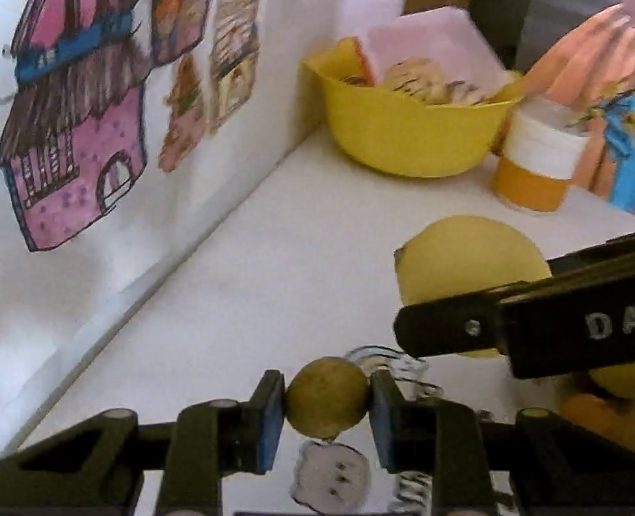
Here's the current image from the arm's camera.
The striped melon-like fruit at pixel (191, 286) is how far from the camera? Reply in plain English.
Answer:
I don't see a striped melon-like fruit.
how about the small yellow-brown fruit at pixel (327, 399), is it farther than 300 millimetres from the camera
Return a boolean.
Answer:
False
If you measured from the camera, would the white counter at pixel (310, 271) or the spot at (19, 247) be closer? Reply in plain English.
Answer:
The spot at (19, 247) is in front.
At what distance from the camera does the spot at (375, 17) appear? Reply in plain English.
Answer:
Looks like 527 millimetres.
